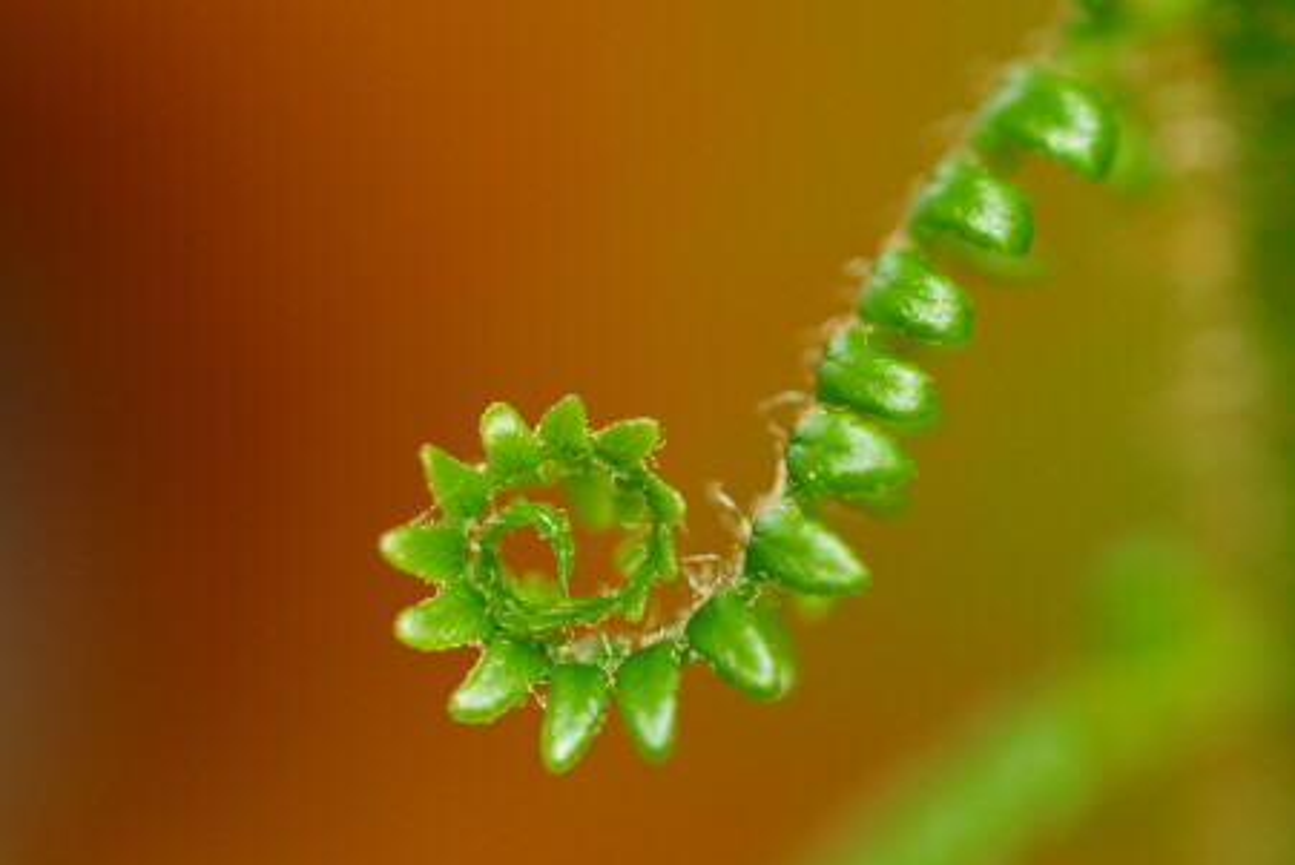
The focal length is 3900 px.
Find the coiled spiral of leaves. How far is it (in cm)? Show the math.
Pixel: (779, 524)
Endpoints: (452, 714), (1112, 127)
Size in the image = √((1112 − 452)² + (714 − 127)²) = 883 px
Real size ≈ 3.8 cm
Depth = focal length × real size / size in the image = 3900 × 3.8 / 883 = 16.8 cm
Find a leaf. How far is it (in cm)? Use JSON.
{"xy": [1049, 122], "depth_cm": 17.8}
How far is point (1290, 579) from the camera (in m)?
0.22
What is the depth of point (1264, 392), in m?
0.21
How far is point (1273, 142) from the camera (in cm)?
19.7
